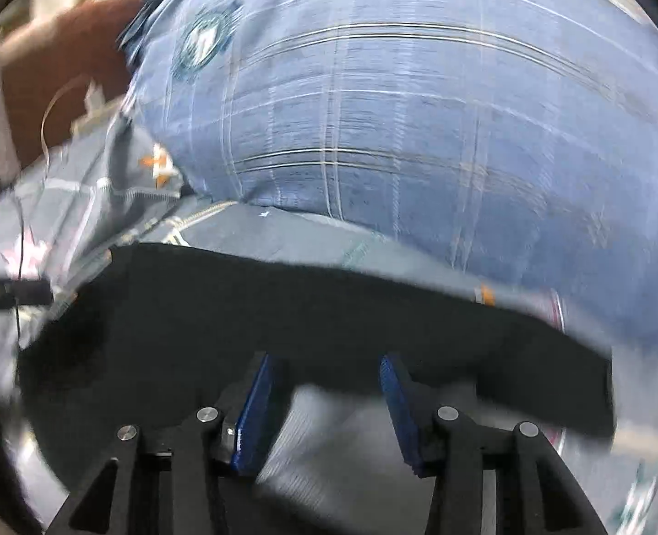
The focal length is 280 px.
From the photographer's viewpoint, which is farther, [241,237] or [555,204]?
[241,237]

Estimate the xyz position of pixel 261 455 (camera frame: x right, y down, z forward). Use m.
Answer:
(-0.040, 0.113, 0.139)

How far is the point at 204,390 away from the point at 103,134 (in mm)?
522

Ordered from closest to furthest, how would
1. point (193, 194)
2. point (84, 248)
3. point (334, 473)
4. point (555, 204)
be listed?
point (334, 473), point (555, 204), point (84, 248), point (193, 194)

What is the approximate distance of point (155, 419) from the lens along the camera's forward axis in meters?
0.145

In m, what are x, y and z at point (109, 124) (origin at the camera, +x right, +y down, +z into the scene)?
(-0.391, -0.267, 0.344)

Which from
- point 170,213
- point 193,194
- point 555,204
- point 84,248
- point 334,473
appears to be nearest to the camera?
point 334,473

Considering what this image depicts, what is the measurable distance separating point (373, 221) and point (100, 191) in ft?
1.283

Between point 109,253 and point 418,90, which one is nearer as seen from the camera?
point 418,90

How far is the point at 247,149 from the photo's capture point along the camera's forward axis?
343mm

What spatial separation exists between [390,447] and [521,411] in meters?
0.102

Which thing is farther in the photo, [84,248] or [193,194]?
[193,194]

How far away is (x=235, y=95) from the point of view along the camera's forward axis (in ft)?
1.043

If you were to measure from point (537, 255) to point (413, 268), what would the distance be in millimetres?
147

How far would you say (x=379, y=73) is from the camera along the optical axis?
0.245m

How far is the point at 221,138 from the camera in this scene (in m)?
0.351

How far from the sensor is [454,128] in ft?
0.779

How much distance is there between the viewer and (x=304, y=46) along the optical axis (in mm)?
261

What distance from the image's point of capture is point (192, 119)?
0.357 meters

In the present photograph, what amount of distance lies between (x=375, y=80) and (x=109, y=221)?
1.289ft

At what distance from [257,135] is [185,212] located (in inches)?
6.37

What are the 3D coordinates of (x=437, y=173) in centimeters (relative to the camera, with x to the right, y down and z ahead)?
(11.1, -9.7, 26.4)

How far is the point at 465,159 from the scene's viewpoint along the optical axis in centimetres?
24.4
